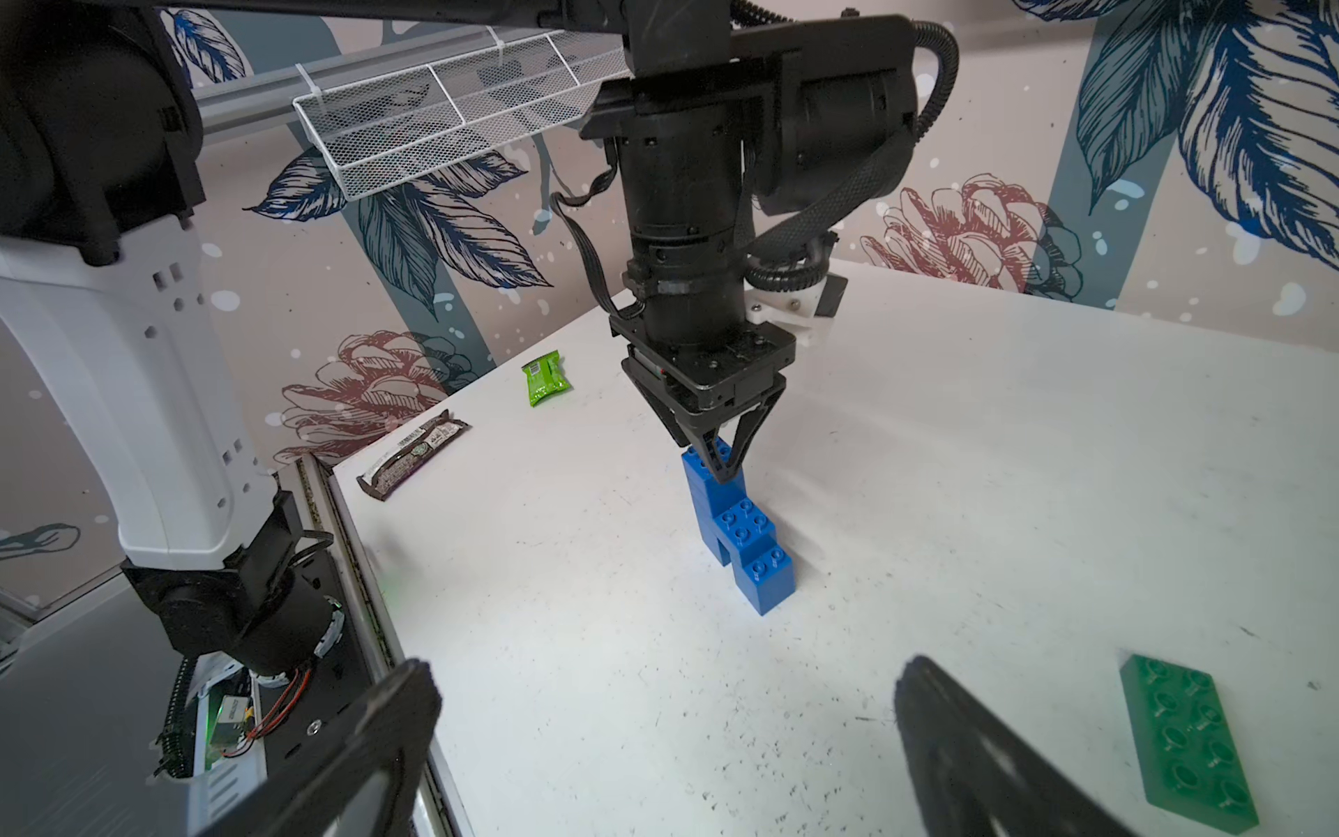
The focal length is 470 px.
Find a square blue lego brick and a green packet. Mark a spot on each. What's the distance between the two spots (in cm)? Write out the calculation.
Square blue lego brick: at (764, 579), depth ≈ 32.3 cm
Green packet: at (546, 379), depth ≈ 61.6 cm
Difference in the image plane ≈ 26.9 cm
Depth difference = 61.6 - 32.3 = 29.3 cm
Distance = √(difference in the image plane² + depth difference²) = √(26.9² + 29.3²) = 39.8 cm
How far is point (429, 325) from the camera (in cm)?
68.3
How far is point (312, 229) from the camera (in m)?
0.561
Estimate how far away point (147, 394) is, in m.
0.235
